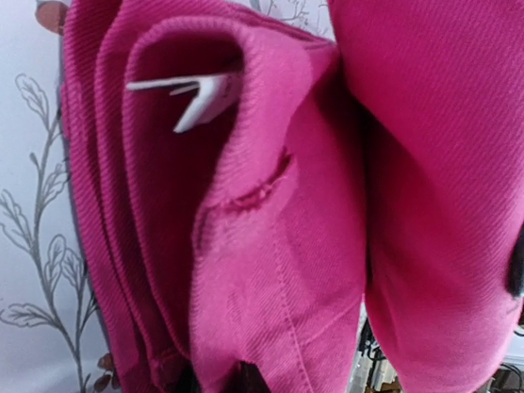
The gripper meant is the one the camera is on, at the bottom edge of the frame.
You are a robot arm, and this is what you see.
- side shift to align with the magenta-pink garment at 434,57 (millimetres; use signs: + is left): -49
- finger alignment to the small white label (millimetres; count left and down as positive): [1, -82]
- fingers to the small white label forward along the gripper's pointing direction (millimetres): 10
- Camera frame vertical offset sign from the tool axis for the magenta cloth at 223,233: up
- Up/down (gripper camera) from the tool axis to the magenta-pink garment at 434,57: up
